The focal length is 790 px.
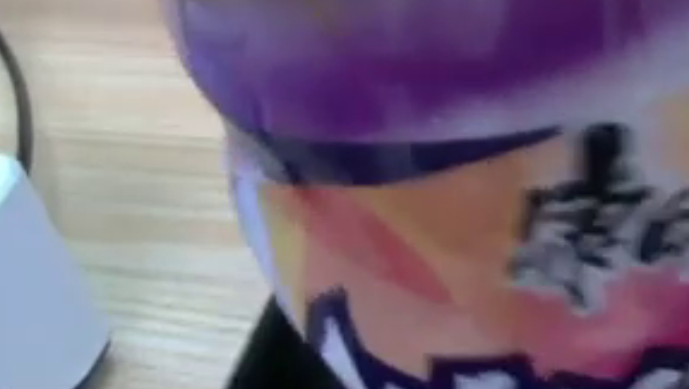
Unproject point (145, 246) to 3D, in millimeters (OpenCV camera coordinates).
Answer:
(-64, 17, 266)

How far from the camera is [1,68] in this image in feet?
1.20

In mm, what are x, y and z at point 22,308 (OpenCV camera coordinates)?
(-72, 26, 187)

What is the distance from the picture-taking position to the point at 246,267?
0.25 m

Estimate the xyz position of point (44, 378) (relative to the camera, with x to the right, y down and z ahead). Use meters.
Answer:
(-0.071, 0.044, 0.196)

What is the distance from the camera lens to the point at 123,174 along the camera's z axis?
29.8 cm

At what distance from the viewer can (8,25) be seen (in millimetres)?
398

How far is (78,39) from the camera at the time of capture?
38.0cm

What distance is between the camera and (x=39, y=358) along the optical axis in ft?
0.64

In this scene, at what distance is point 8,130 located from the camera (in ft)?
1.07

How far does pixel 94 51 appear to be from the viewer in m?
0.37

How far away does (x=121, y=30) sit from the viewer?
0.38m
